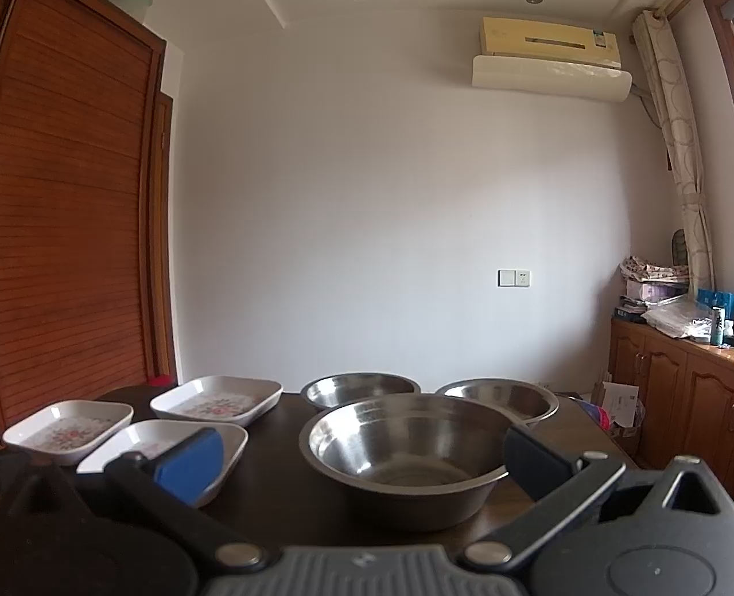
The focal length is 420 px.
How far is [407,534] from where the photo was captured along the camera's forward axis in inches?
10.53

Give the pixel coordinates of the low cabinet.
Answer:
(707, 401)

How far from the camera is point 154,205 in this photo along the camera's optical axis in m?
1.31

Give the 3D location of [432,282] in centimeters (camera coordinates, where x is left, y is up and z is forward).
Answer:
(-32.3, 7.9, 210.3)

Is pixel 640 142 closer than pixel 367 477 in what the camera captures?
No

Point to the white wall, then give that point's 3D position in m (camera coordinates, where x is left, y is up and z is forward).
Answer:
(364, 213), at (0.011, 0.428, 2.128)

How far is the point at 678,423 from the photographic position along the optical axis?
4.104 ft

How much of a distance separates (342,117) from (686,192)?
174.3cm

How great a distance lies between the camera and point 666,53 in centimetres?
144.9

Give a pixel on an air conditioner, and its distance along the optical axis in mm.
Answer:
[548,59], 1751 mm

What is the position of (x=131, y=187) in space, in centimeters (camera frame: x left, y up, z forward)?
(76.5, 37.6, 121.7)

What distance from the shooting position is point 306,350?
223.2 centimetres

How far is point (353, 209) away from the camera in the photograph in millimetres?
2137

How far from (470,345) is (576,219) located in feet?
2.78

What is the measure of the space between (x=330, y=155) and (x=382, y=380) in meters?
1.86

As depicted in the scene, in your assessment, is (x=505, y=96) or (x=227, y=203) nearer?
(x=505, y=96)

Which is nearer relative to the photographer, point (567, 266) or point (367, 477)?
point (367, 477)

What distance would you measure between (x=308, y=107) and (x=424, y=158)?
2.250ft

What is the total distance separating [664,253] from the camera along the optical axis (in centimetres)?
186.6

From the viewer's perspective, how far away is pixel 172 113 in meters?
2.25

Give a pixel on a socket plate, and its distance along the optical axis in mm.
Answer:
(509, 277), 2035 mm
